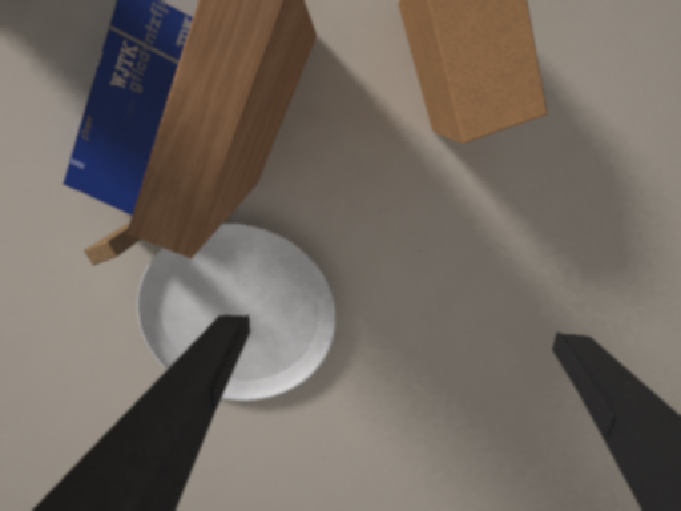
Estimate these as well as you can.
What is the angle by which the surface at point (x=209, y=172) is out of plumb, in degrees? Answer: ~90°
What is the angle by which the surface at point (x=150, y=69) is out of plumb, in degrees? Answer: ~90°
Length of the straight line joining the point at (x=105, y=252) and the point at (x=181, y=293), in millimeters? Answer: ~72 mm
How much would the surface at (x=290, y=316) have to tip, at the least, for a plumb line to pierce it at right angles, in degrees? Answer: ~0°
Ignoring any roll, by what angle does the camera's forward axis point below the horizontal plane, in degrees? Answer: ~70°
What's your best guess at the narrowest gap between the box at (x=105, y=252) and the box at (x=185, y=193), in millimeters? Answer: ~62 mm
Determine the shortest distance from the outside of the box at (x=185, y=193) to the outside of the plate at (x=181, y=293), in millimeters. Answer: ~25 mm
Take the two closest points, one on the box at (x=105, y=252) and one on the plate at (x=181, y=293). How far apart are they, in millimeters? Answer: ~12 mm
